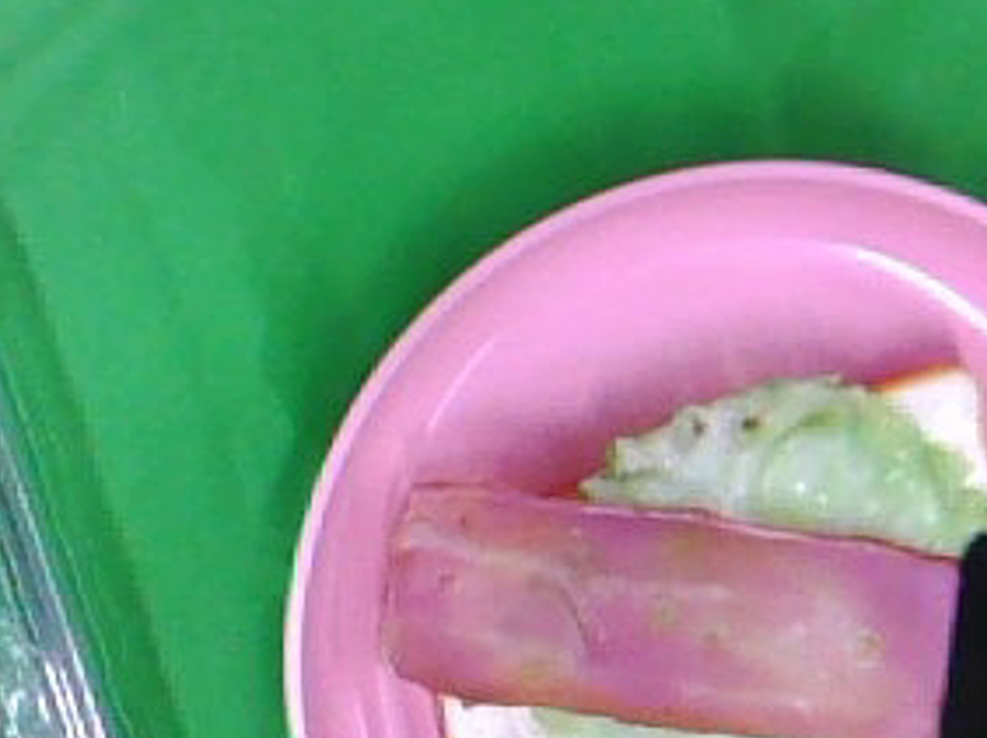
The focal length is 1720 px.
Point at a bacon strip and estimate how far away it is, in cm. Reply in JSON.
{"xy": [673, 613], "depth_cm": 36.2}
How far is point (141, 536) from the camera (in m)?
0.394
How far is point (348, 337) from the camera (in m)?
0.399
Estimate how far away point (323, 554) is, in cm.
36.8
